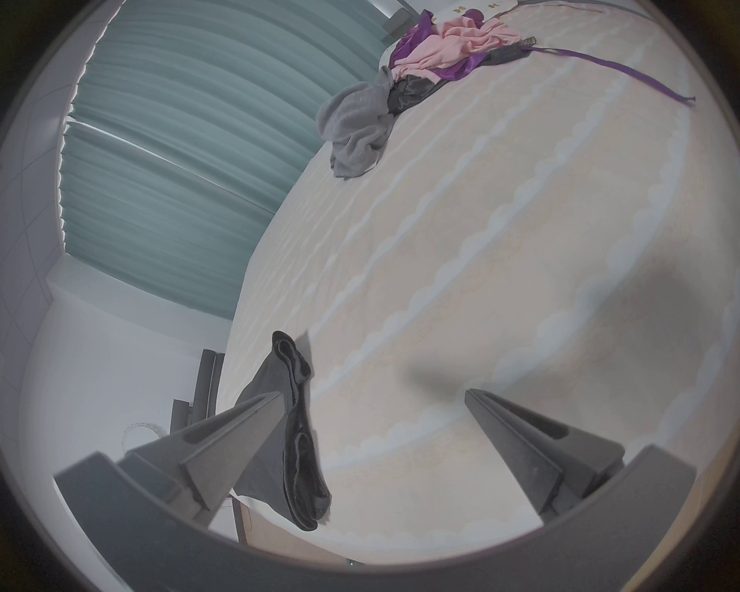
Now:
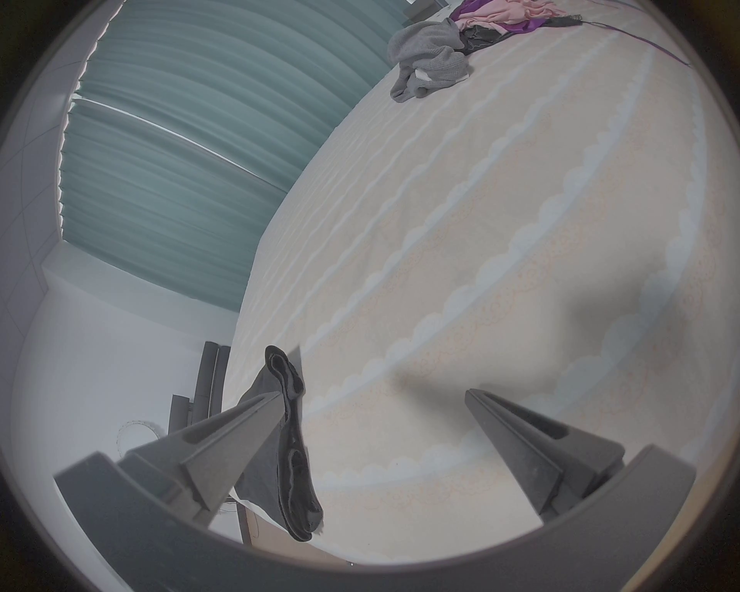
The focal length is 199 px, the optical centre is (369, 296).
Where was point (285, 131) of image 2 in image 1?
[266, 155]
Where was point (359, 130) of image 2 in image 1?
[312, 186]
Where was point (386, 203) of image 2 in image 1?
[292, 309]
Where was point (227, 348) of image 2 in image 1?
[222, 355]
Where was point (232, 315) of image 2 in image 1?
[226, 322]
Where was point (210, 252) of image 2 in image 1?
[203, 266]
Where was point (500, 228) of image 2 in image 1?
[315, 371]
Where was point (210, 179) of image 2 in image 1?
[199, 201]
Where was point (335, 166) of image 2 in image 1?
[290, 225]
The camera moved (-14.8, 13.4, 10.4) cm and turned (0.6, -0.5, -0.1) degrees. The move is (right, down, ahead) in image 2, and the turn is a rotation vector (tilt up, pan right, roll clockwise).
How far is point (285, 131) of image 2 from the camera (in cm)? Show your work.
Match in image 1: (266, 155)
Lens distortion: too large to triangulate
Estimated depth ≈ 107.9 cm
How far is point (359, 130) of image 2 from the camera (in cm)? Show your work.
Match in image 1: (312, 186)
Lens distortion: too large to triangulate
Estimated depth ≈ 47.4 cm
